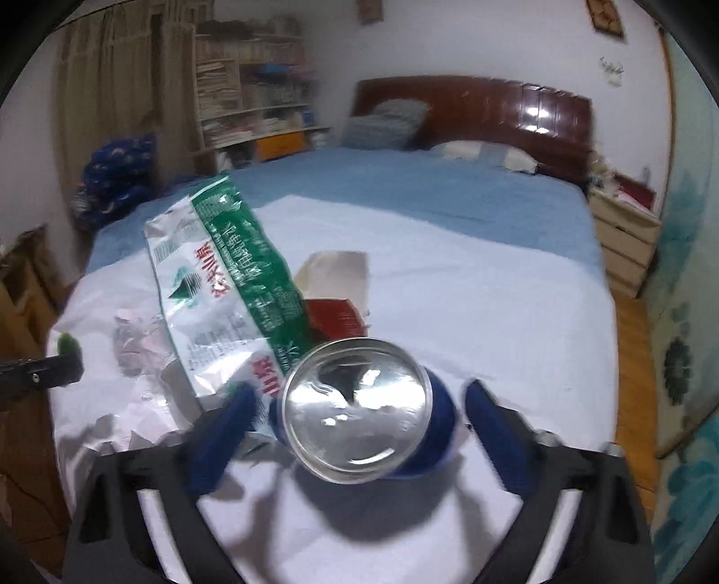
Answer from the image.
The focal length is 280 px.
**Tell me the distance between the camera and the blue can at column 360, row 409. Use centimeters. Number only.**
8.2

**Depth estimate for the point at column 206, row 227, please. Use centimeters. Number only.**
16.1

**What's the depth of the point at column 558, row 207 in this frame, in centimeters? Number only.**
65.5

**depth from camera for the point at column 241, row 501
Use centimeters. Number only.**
10.9

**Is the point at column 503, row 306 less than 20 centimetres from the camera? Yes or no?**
No

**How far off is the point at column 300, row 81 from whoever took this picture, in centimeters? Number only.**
197.3

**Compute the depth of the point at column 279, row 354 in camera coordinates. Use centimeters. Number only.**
14.7

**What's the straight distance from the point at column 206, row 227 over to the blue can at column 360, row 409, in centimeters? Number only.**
15.6

